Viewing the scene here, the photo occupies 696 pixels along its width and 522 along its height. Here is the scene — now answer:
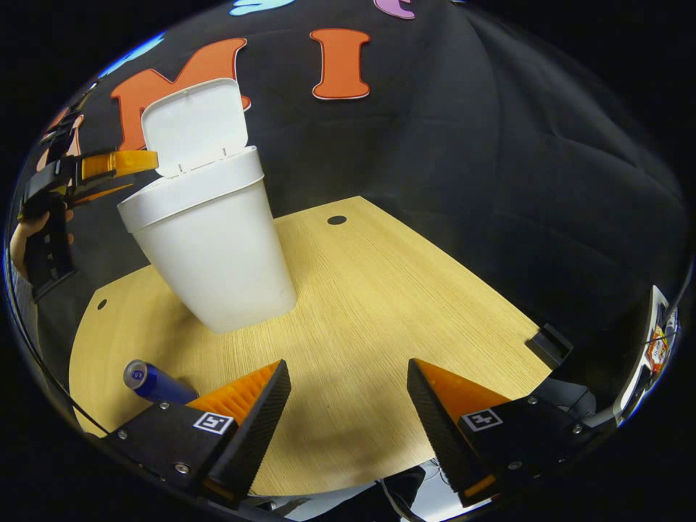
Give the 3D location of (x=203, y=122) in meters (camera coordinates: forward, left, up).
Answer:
(0.266, 0.242, 0.268)

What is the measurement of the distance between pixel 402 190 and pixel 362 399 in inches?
27.23

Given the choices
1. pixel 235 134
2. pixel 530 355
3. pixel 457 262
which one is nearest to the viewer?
pixel 530 355

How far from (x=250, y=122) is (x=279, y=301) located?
1.497ft

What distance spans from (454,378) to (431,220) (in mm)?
689

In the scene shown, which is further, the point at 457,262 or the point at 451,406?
the point at 457,262

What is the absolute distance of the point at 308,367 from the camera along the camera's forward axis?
0.270 metres

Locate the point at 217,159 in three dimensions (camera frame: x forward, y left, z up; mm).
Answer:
(327, 229, 207)

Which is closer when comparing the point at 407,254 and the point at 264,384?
the point at 264,384

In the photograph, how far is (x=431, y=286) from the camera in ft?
1.228

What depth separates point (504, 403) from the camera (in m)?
0.064

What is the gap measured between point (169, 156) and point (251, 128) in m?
0.226

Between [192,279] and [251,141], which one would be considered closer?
[192,279]

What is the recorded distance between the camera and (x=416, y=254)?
453 mm

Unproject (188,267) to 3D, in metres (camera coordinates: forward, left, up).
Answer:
(0.242, 0.201, -0.008)

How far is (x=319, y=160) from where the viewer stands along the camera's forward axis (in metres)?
0.573

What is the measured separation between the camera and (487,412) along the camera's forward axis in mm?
62

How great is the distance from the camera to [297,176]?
1.908 ft

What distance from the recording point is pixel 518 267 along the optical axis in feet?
1.723

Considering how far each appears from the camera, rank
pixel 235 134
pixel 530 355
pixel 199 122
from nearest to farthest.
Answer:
pixel 530 355, pixel 199 122, pixel 235 134

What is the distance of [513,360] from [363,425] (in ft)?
0.705

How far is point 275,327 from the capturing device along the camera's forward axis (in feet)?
1.094

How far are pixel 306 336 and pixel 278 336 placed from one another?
0.147ft
